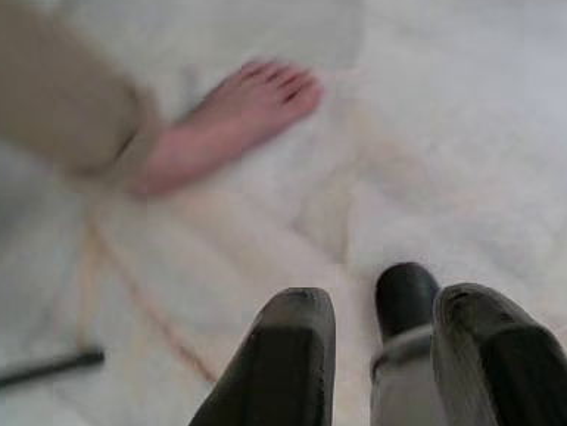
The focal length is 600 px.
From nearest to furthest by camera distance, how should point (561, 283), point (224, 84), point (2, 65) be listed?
point (2, 65) < point (561, 283) < point (224, 84)

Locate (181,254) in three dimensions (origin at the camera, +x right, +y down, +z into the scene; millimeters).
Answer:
(-113, 48, 688)

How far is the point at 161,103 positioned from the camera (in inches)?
28.90

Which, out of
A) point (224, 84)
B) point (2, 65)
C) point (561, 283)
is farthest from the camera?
point (224, 84)

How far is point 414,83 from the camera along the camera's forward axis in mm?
650

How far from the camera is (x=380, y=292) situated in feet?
1.960

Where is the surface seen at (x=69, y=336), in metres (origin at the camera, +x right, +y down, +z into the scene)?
(-0.251, 0.148, 0.724)

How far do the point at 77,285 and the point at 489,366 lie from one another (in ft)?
2.364

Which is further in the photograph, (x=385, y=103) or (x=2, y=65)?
(x=385, y=103)

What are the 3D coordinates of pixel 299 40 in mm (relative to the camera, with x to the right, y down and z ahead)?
(20, -194, 696)

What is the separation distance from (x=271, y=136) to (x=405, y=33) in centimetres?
18.6

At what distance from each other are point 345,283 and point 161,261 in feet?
0.702

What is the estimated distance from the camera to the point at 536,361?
0.066 metres

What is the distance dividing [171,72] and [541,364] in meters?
0.716

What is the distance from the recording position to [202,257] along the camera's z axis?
680 millimetres

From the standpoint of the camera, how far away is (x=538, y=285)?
58.4 centimetres

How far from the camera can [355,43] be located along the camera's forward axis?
677 mm

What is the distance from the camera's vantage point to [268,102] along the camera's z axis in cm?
67.0

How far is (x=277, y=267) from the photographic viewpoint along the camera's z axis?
2.153 ft

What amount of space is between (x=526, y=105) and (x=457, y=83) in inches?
3.01

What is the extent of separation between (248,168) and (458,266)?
255mm

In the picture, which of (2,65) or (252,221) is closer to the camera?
(2,65)

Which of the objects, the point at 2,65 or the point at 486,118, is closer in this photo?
the point at 2,65
